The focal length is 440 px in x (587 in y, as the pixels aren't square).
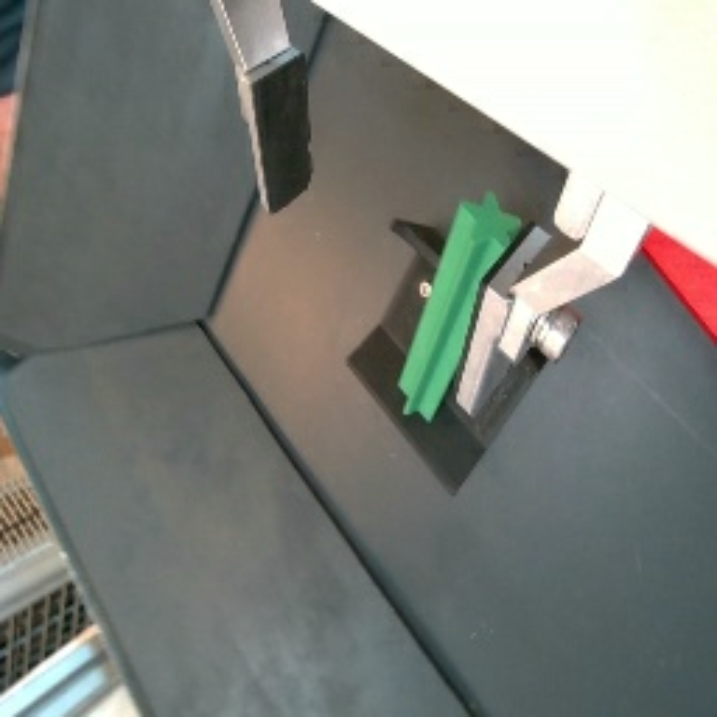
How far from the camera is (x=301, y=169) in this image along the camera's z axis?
16.2 centimetres

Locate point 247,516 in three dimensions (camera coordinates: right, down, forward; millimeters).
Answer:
(-101, 117, 431)

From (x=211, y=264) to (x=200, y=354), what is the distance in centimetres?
7.8

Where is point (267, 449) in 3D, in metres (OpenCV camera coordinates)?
(-0.086, 0.071, 0.454)

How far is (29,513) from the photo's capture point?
3.726ft

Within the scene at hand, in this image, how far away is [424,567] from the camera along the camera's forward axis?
1.294 feet

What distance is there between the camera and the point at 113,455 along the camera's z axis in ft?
1.48

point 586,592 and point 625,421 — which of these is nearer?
point 625,421

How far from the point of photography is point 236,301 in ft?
1.56

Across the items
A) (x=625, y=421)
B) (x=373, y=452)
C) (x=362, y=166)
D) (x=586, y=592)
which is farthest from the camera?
(x=373, y=452)

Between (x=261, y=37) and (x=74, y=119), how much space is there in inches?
13.89

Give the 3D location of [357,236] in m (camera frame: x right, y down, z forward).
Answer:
(0.006, -0.082, 0.394)

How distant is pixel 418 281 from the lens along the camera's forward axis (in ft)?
1.19

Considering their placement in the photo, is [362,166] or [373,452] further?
[373,452]

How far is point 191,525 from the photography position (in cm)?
42.8

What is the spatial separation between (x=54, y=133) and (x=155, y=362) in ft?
0.62

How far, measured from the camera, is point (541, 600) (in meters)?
0.34

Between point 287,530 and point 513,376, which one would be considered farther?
point 287,530

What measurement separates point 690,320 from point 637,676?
196 millimetres

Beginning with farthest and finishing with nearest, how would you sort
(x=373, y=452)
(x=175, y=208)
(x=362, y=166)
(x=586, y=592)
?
(x=175, y=208) > (x=373, y=452) > (x=362, y=166) > (x=586, y=592)

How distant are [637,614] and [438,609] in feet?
0.50

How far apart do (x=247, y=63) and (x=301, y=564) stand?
1.163 feet

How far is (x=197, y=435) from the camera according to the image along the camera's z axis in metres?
0.46
